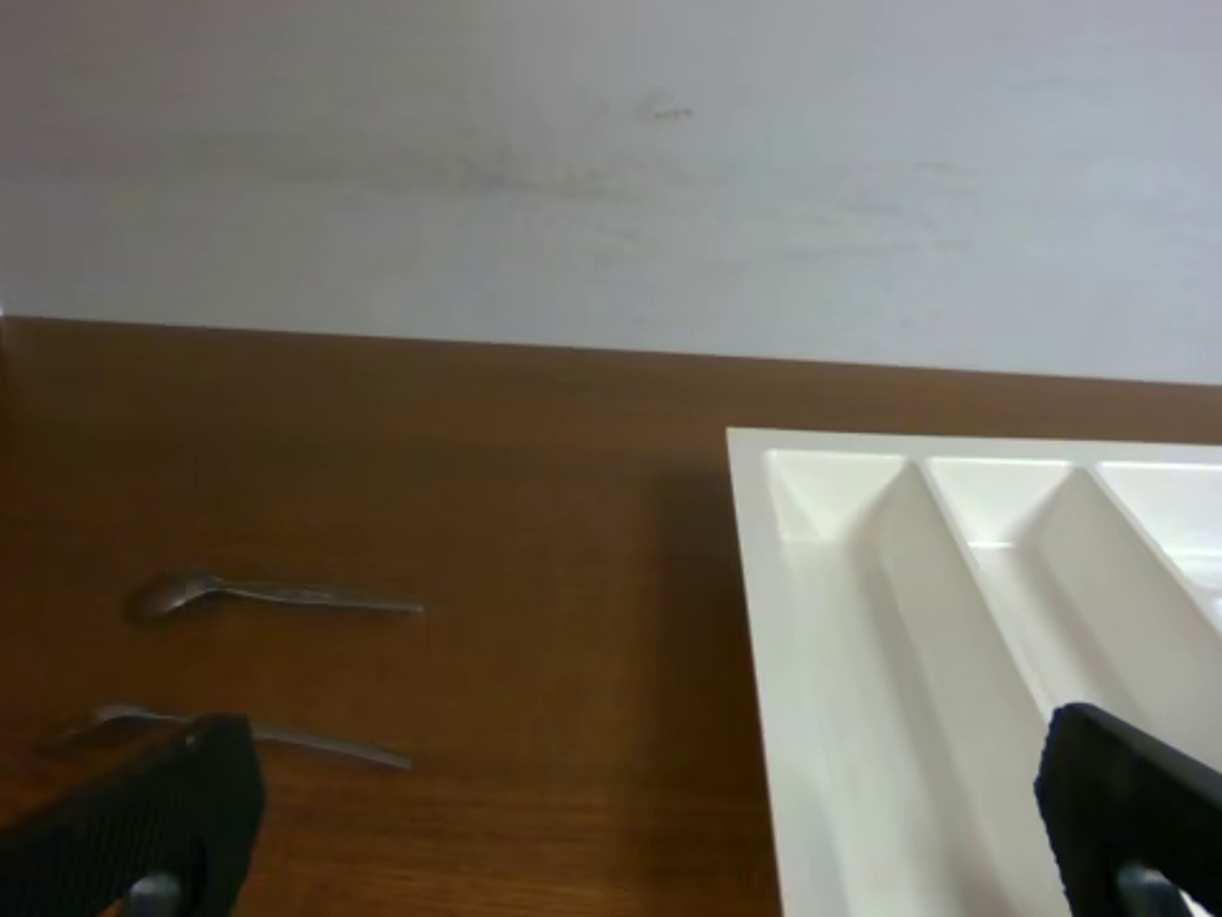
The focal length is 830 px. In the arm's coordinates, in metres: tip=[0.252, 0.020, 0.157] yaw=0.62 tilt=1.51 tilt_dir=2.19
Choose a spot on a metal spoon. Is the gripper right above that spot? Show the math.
Metal spoon: at (182, 587)
Spot straight below the gripper: below the picture
Offset right in the picture ≈ -0.208 m
Offset up in the picture ≈ 0.228 m
Picture right, in the arm's axes = (cos(yaw), sin(yaw)) = (cos(0.62), sin(0.62)) = (0.814, 0.581)
Picture up, in the arm's axes = (-sin(yaw), cos(yaw)) = (-0.581, 0.814)
Move = offset right * picture right + offset up * picture up = -0.208 * (0.814, 0.581) + 0.228 * (-0.581, 0.814) = (-0.302, 0.065) m
Goal = tip + move = (0.252, 0.020) + (-0.302, 0.065) = (-0.050, 0.085) m
Distance to move = sqrt((-0.302)^2 + 0.065^2) = 0.309 m
Lined up (within 0.02 m)? 0.309 >= 0.02, so no
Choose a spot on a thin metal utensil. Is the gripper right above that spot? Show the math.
Thin metal utensil: at (108, 714)
Spot straight below the gripper: below the picture
Offset right in the picture ≈ -0.200 m
Offset up in the picture ≈ 0.154 m
Picture right, in the arm's axes = (cos(yaw), sin(yaw)) = (cos(0.62), sin(0.62)) = (0.814, 0.581)
Picture up, in the arm's axes = (-sin(yaw), cos(yaw)) = (-0.581, 0.814)
Move = offset right * picture right + offset up * picture up = -0.200 * (0.814, 0.581) + 0.154 * (-0.581, 0.814) = (-0.252, 0.009) m
Goal = tip + move = (0.252, 0.020) + (-0.252, 0.009) = (0.000, 0.029) m
Distance to move = sqrt((-0.252)^2 + 0.009^2) = 0.252 m
Lined up (within 0.02 m)? 0.252 >= 0.02, so no
